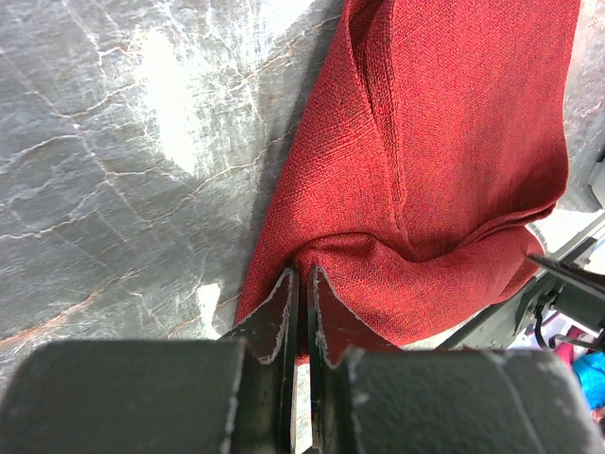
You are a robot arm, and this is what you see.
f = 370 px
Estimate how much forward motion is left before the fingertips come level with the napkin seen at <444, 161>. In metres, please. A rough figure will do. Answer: The napkin seen at <444, 161> is 0.07 m ahead.
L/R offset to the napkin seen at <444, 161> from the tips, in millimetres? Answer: About 74 mm to the right.
